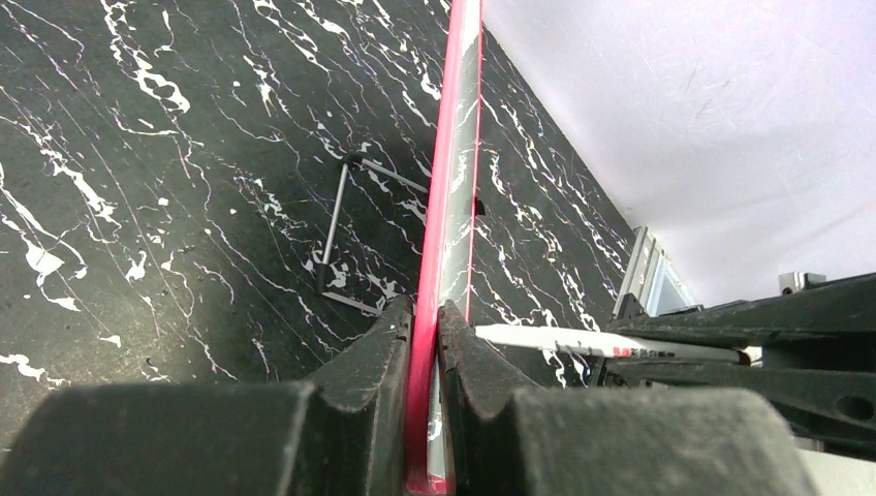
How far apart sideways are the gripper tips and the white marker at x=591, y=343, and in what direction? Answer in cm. For the white marker at x=591, y=343: 7.1 cm right.
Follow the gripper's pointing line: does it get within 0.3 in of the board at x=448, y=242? No
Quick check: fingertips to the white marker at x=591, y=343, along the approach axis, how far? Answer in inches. About 0.4 in along the axis.
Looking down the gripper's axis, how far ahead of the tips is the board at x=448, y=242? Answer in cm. 1.2 cm more.
